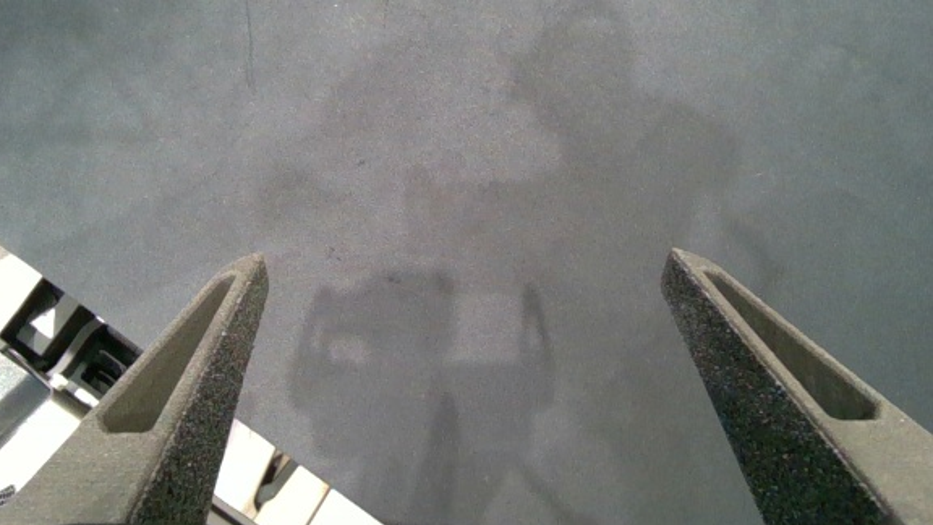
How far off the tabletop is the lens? around 0.260 m
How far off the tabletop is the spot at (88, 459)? around 0.189 m
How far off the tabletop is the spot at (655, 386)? around 0.000 m
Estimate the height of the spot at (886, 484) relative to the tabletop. around 0.195 m
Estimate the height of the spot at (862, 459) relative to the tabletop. around 0.192 m
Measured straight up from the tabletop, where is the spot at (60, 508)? around 0.195 m
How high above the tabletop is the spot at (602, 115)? around 0.000 m
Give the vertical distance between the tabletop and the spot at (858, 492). around 0.194 m
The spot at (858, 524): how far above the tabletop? around 0.194 m
